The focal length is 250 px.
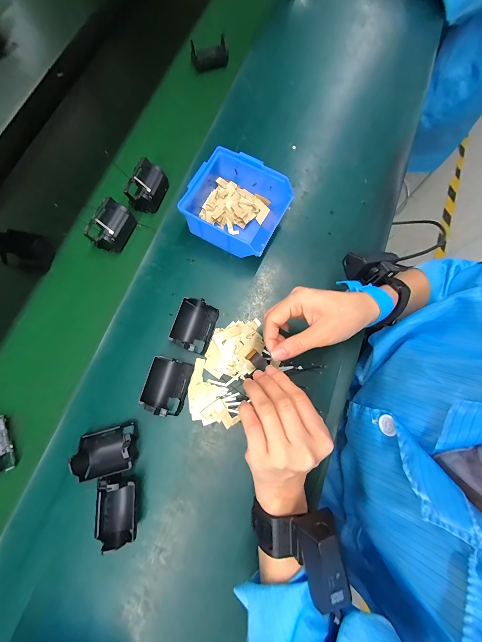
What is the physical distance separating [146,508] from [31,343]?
11.68 inches

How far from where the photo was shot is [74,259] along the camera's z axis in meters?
0.430

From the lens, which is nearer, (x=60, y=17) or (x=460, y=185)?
(x=60, y=17)

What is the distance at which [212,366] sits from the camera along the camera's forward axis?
36.1 cm

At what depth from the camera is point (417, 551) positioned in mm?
200

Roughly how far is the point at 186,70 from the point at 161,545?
768mm

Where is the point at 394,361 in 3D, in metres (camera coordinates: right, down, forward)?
(0.180, 0.047, 0.296)

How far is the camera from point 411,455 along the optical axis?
212mm

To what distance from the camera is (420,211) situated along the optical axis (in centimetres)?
120.5

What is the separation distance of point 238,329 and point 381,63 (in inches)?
24.36

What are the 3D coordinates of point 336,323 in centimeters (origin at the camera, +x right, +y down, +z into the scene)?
(9.8, 0.2, 26.0)

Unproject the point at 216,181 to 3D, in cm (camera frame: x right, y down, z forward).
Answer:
(-3.9, -22.7, 41.0)

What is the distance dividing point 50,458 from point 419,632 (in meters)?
0.411

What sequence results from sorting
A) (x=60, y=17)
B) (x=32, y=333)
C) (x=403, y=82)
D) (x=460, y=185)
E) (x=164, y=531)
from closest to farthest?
(x=164, y=531) < (x=32, y=333) < (x=403, y=82) < (x=60, y=17) < (x=460, y=185)

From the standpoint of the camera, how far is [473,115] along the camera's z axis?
2.541ft

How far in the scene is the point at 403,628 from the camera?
208 mm

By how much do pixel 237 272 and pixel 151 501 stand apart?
0.336 m

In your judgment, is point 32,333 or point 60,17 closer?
point 32,333

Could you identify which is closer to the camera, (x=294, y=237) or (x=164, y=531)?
(x=164, y=531)

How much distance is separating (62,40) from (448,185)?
67.86 inches

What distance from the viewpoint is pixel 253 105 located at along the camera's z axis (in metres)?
0.469

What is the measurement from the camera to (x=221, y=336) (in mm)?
360

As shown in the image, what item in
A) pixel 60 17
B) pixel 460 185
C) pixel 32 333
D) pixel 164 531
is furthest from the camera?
pixel 460 185
